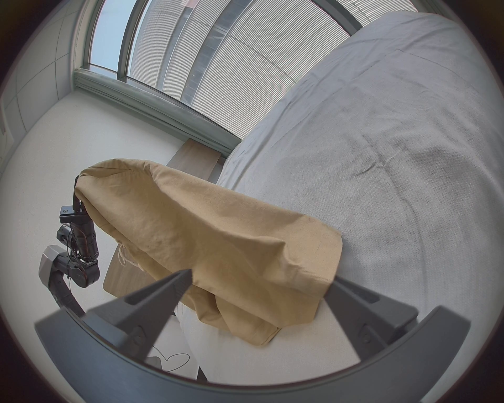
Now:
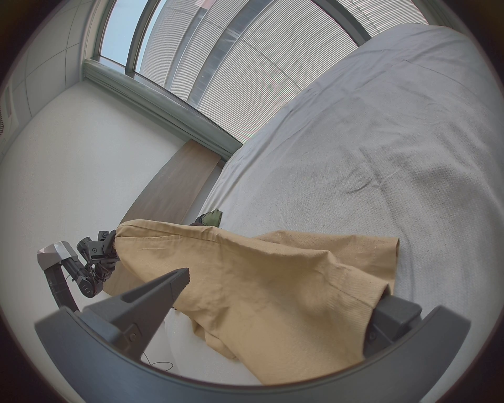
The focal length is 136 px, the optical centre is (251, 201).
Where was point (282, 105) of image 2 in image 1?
[278, 97]
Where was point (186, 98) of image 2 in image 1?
[179, 98]
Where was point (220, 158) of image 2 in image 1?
[220, 155]
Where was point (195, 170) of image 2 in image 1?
[196, 169]
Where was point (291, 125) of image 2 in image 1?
[291, 116]
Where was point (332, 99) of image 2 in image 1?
[330, 90]
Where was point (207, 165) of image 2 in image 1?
[207, 163]
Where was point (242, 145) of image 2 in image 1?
[241, 140]
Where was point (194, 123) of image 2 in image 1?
[191, 122]
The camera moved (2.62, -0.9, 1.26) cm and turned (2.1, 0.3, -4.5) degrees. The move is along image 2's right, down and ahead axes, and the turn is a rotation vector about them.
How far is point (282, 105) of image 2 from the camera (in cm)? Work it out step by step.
Match in image 1: (278, 97)
Lens distortion: too large to triangulate
Estimated depth ~ 95.4 cm
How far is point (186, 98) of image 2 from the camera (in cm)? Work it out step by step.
Match in image 1: (179, 98)
Lens distortion: too large to triangulate
Estimated depth ~ 107.2 cm
